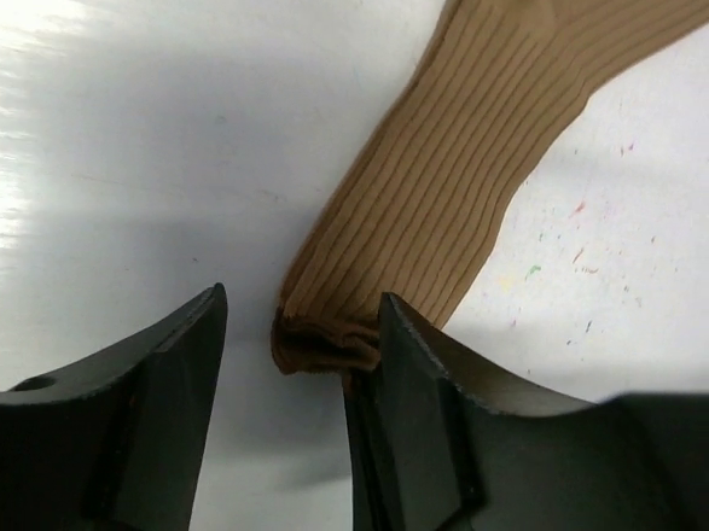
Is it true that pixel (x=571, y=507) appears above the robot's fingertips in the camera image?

no

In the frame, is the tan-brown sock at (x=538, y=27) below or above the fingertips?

above

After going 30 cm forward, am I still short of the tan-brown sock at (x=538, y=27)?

no

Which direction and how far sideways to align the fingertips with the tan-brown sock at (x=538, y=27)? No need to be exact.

right by 9 cm

